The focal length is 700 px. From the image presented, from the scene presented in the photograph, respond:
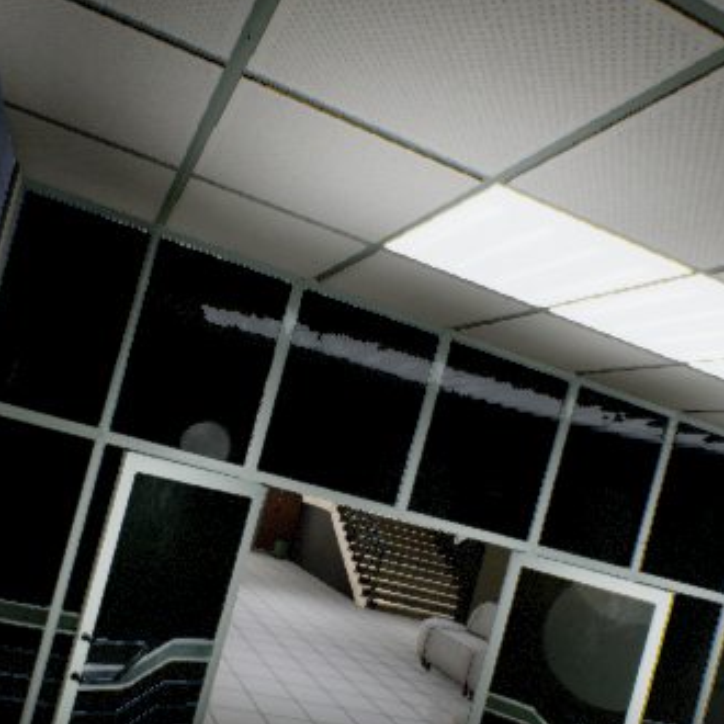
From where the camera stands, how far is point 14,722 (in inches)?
141

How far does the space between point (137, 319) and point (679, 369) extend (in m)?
3.24

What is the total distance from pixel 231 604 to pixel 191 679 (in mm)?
509

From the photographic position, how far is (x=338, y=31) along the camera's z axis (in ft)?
6.92

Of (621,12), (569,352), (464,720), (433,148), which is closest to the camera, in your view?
(621,12)

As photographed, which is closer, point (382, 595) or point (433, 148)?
point (433, 148)

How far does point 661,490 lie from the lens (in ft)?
18.2

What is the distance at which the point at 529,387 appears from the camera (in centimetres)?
514

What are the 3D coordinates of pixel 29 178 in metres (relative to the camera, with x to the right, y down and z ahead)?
(-1.85, -0.99, 3.88)

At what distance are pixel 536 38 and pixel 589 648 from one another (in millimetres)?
4040

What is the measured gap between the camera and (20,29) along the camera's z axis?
244cm

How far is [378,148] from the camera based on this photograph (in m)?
2.69

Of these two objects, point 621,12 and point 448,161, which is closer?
point 621,12

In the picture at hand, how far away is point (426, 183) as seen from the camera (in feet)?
9.44

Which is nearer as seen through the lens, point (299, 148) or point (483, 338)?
point (299, 148)

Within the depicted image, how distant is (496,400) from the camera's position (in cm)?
503

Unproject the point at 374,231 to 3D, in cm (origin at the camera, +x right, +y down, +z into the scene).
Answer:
(3, -59, 348)

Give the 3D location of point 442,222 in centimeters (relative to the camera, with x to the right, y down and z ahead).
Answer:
(32, -57, 321)

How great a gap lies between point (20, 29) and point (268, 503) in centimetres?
1592

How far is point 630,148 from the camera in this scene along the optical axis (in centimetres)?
236

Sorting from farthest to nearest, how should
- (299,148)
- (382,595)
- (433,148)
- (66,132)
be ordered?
(382,595) → (66,132) → (299,148) → (433,148)

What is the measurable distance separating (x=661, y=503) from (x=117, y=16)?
16.2 ft

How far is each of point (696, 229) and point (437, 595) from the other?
42.0 ft
